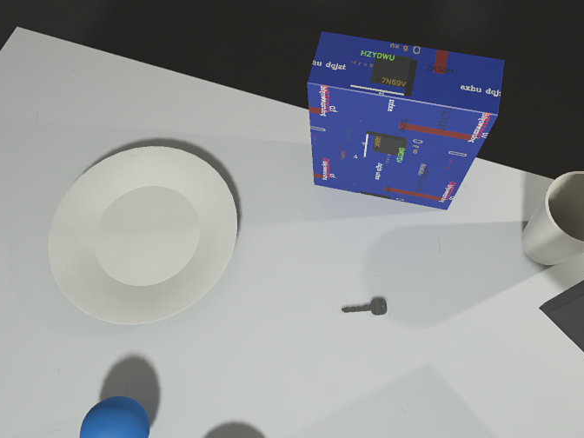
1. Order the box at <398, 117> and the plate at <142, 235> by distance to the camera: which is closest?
The box
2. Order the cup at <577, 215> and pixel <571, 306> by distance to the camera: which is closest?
Pixel <571, 306>
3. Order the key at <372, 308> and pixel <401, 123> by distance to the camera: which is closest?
Pixel <401, 123>
